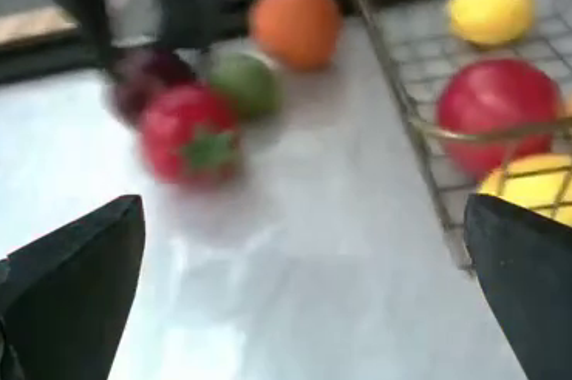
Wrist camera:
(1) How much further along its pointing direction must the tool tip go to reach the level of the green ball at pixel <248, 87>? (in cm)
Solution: 26.8 cm
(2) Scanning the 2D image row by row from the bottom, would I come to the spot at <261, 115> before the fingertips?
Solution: no
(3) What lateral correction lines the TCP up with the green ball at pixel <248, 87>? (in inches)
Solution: 0.7 in to the left
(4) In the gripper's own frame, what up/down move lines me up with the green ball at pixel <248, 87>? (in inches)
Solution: 1.6 in down
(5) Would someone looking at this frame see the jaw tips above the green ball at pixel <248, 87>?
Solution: no
